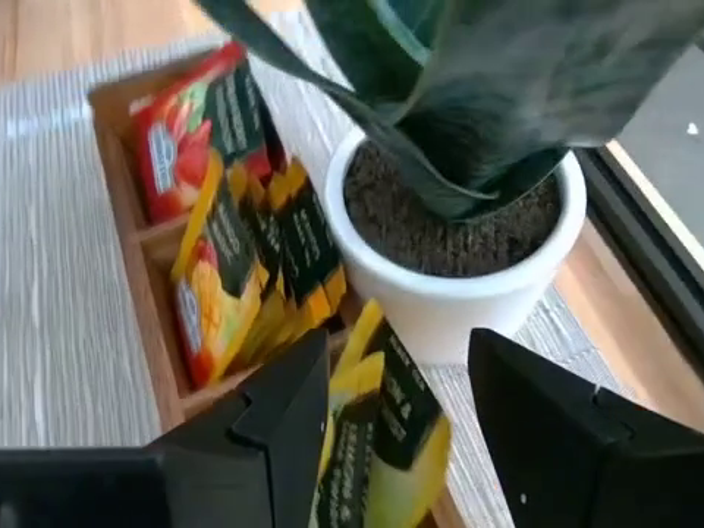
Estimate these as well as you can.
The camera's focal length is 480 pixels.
- Tell me which is farther from the gripper's fingertips, the potted plant or the wooden tray at (150,242).
[A] the potted plant
[B] the wooden tray
- [B] the wooden tray
- Comparing the packet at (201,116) with the white pot at (436,307), which one lies closer to the fingertips of the gripper?
[A] the packet
[B] the white pot
- [B] the white pot
